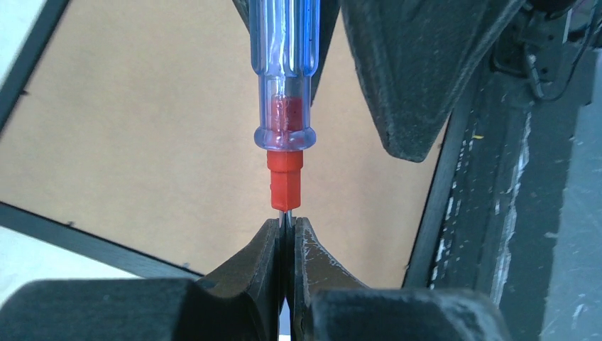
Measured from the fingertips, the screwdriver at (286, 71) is 8 centimetres away.
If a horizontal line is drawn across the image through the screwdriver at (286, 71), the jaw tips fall below it.
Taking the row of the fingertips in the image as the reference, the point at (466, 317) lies below it.
